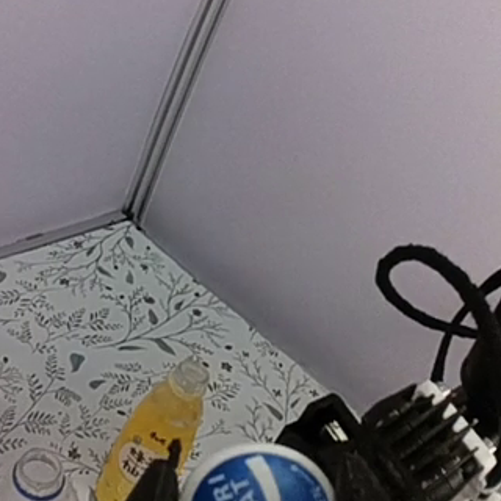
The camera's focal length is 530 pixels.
(1) jaws right of the yellow-liquid bottle? Yes or no?
Solution: yes
(2) Is 100 mm forward too far, in the sense that the gripper's fingertips would go past the yellow-liquid bottle? Yes or no?
Solution: no
